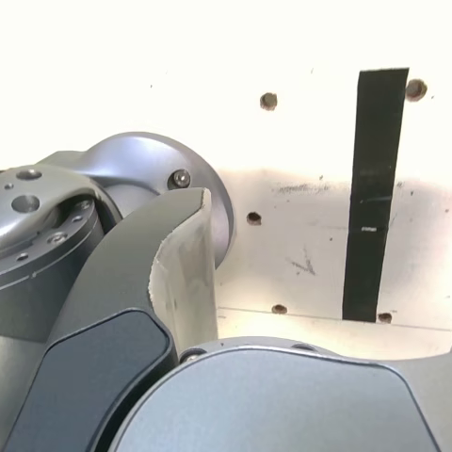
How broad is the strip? 0.8 inches.
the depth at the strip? 7.5 inches.
